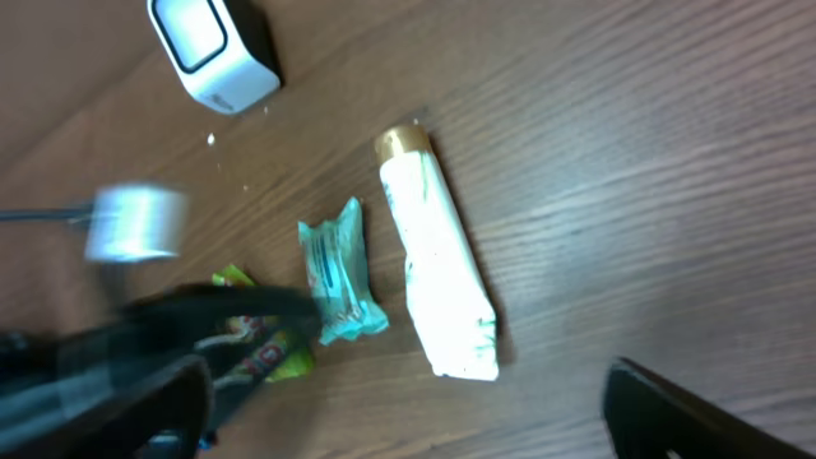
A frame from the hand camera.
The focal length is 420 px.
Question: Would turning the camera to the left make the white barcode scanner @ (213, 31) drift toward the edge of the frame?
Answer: no

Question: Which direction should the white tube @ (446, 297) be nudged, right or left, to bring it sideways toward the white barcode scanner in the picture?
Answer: left

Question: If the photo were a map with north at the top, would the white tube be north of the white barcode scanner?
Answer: no

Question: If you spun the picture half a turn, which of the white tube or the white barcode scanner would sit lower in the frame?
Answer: the white barcode scanner

